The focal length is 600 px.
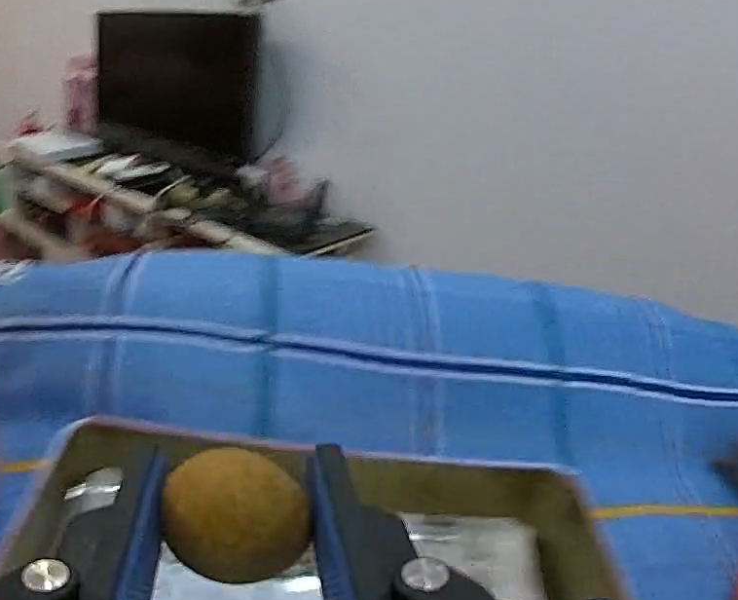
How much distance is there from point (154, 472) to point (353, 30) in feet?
5.184

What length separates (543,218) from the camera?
1.377 m

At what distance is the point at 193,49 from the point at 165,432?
5.548ft

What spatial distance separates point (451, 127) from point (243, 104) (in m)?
0.592

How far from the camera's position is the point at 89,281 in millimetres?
283

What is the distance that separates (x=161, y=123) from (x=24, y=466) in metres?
1.772

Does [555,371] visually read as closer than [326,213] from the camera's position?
Yes

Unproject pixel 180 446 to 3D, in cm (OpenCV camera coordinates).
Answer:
(-6.8, 5.4, 20.7)

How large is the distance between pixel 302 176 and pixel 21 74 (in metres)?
1.871

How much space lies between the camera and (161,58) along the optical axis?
170.6 cm

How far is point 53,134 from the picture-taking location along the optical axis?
198.7cm

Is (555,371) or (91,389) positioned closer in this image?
(91,389)

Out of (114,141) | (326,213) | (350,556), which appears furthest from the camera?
(114,141)

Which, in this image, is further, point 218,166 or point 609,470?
point 218,166

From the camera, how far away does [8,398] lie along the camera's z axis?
9.91 inches

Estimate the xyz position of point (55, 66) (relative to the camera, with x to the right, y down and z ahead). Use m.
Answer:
(-1.354, -1.072, 2.254)

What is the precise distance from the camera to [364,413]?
0.911 ft

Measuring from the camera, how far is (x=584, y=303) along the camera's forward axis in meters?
0.342

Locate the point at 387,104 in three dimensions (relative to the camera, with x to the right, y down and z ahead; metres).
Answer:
(0.064, -0.507, 1.509)

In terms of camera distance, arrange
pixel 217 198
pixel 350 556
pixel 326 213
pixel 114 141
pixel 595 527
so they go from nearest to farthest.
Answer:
pixel 350 556 < pixel 595 527 < pixel 217 198 < pixel 326 213 < pixel 114 141

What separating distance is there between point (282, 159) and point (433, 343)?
4.887ft

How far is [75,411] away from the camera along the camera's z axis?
25.1 cm

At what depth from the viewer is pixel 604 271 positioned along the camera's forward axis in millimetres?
1327
